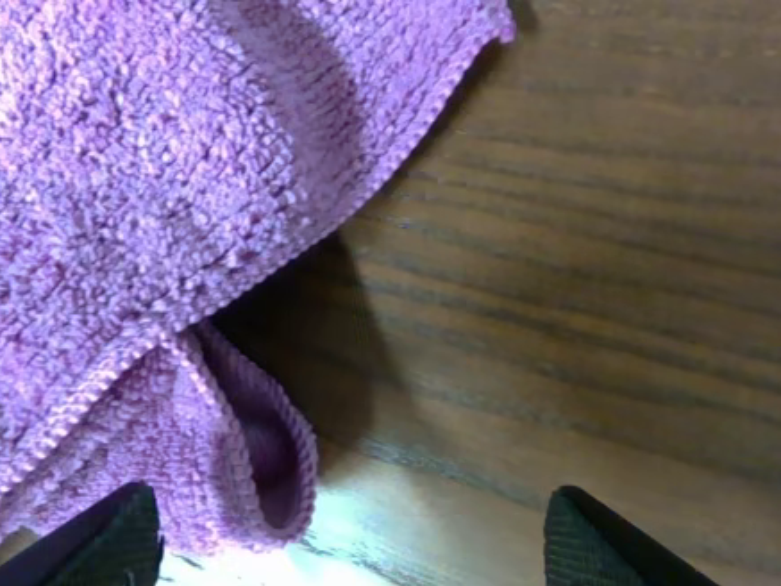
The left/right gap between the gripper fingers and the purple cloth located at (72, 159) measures 0.050 meters left.
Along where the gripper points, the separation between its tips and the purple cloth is 0.036 meters.
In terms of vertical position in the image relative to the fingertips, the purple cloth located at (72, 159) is further up.
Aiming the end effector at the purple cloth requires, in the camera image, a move up.
